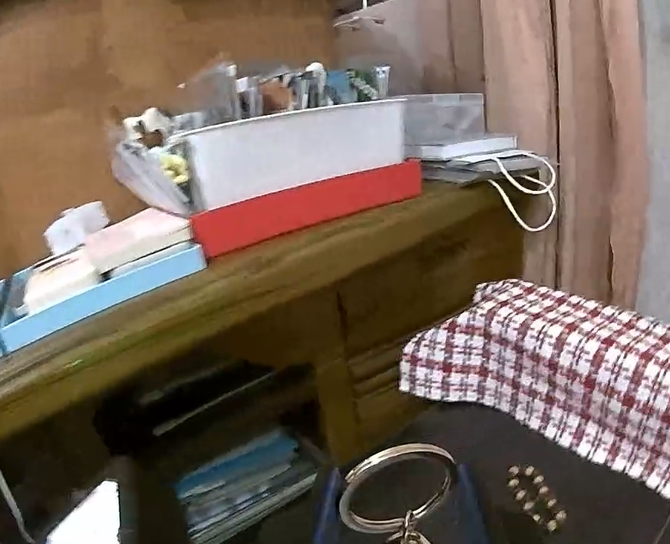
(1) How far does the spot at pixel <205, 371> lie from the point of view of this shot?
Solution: 53.0 centimeters
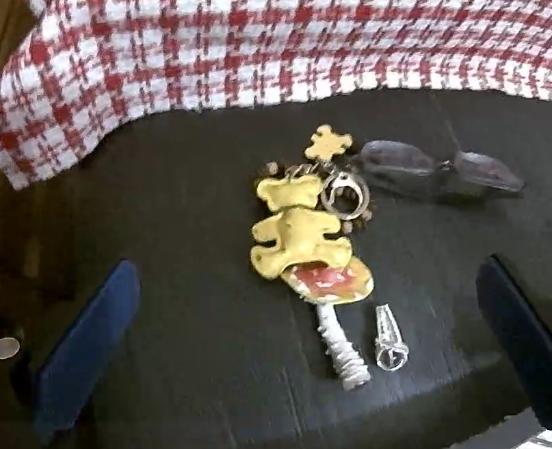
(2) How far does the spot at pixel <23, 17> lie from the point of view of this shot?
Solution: 35.4 centimeters
